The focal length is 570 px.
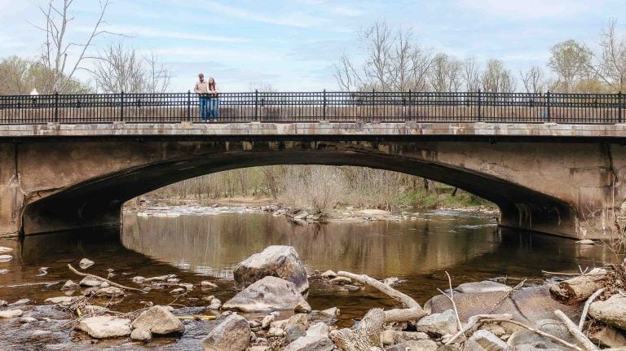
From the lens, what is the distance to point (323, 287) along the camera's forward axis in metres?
12.9

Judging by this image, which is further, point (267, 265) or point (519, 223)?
point (519, 223)

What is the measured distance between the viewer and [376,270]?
15.3m

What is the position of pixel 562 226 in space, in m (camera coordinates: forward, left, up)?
(22.91, -9.95, -2.05)

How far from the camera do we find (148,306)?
10.5 metres

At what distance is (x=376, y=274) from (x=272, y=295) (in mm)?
4549

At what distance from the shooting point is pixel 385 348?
7.68 meters

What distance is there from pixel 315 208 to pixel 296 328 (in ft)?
82.8

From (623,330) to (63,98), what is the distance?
59.5 ft

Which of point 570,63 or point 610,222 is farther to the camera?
point 570,63

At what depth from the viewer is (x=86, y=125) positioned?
62.3 ft

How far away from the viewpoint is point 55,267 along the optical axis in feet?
50.9

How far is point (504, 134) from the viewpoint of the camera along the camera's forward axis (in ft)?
61.4

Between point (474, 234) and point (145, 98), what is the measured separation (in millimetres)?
14876

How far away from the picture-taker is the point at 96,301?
36.1 ft

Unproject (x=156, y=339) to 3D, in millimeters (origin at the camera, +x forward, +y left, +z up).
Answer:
(8500, 2327, -2430)

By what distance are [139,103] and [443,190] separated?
3247 centimetres

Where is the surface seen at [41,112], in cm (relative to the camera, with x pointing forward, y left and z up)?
(1986, 942, 218)

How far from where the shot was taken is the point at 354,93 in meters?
18.9

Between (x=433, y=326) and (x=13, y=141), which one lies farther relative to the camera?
(x=13, y=141)

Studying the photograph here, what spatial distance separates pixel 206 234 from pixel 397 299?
16.4 meters

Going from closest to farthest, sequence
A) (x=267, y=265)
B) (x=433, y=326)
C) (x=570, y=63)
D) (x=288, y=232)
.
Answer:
(x=433, y=326) → (x=267, y=265) → (x=288, y=232) → (x=570, y=63)

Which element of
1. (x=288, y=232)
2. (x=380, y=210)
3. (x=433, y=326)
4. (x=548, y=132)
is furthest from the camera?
(x=380, y=210)
